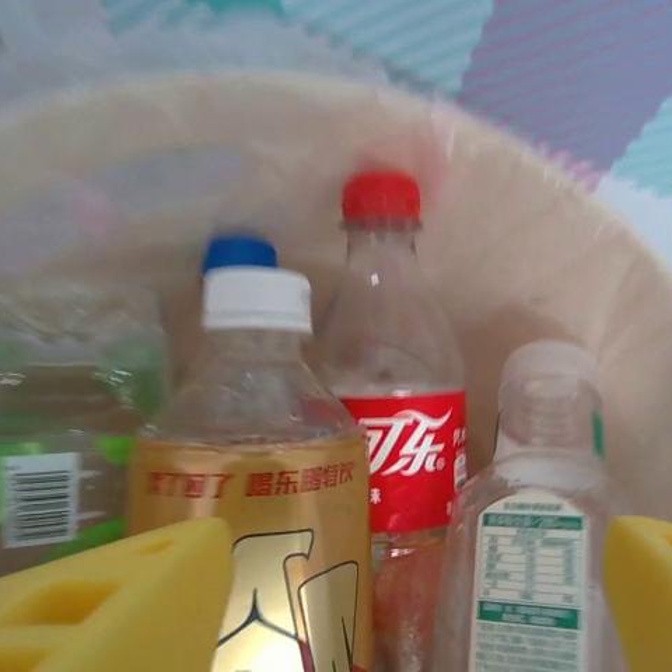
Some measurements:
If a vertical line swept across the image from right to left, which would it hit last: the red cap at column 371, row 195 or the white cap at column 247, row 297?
The white cap.
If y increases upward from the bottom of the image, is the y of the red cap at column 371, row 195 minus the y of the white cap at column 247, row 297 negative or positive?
Positive.
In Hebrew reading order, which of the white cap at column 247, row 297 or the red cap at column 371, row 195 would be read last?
The white cap.
